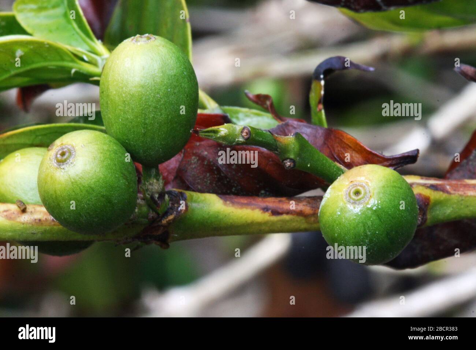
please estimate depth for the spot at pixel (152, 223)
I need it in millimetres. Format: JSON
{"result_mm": 100}
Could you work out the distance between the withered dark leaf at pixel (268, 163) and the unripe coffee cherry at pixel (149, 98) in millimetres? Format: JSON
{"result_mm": 20}
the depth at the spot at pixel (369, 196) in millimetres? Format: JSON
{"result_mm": 92}
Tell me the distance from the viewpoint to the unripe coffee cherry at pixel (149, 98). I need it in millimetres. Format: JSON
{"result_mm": 93}
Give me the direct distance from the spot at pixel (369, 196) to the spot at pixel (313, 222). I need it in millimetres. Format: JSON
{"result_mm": 11}
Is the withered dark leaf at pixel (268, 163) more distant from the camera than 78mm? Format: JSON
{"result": true}
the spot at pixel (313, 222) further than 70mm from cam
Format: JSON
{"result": true}
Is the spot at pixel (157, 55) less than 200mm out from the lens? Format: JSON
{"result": true}
